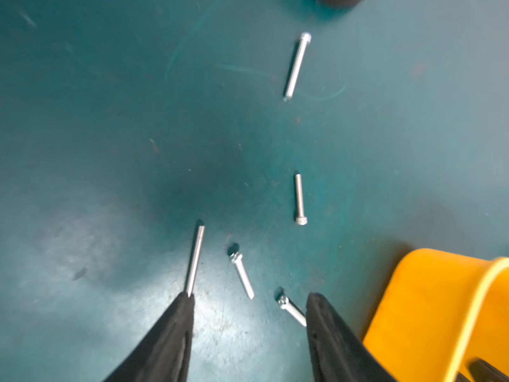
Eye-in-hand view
Measured from the fingertips, the screw @ column 236, row 258 is two inches away.
